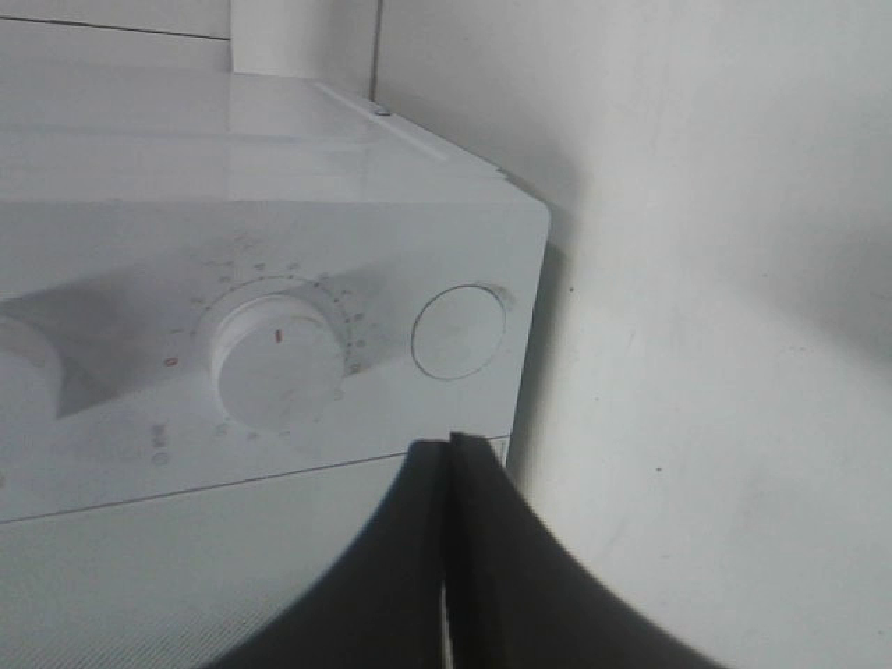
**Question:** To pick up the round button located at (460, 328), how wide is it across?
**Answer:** 3.6 centimeters

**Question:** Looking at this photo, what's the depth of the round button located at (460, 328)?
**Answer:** 23.8 centimeters

